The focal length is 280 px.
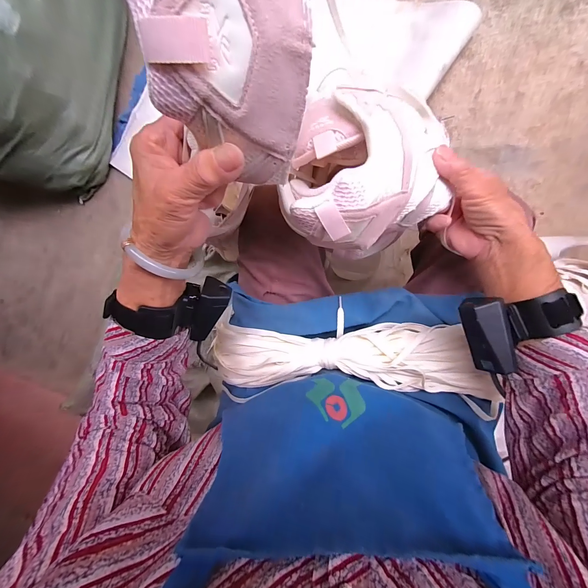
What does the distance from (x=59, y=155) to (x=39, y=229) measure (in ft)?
1.36

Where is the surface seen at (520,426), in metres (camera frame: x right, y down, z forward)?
(0.222, 0.130, 0.276)

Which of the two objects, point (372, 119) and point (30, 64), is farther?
point (30, 64)

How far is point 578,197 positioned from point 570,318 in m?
0.69

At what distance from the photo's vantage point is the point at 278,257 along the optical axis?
341mm

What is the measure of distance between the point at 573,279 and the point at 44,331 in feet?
5.25

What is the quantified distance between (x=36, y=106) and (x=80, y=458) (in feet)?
2.92

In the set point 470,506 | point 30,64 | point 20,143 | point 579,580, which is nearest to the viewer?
point 579,580

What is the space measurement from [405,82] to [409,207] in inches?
25.90

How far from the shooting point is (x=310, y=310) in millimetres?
373

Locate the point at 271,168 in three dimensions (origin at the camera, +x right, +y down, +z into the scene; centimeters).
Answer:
(-1.5, -8.2, 18.5)

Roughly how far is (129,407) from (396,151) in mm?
322

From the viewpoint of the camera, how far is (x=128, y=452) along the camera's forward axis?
238 millimetres

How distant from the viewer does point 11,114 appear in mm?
666

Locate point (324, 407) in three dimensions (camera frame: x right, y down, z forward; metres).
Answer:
(0.031, 0.115, 0.286)

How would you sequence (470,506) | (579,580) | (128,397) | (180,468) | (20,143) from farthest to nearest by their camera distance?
1. (20,143)
2. (128,397)
3. (180,468)
4. (470,506)
5. (579,580)

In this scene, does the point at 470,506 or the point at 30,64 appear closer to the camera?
the point at 470,506

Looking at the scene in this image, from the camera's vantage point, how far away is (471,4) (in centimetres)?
70.3

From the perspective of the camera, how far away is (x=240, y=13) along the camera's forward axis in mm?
123

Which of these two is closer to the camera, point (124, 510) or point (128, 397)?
point (124, 510)

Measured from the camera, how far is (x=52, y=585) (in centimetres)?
15.2

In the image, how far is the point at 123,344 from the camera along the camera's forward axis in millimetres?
249

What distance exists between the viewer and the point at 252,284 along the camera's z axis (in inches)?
14.14
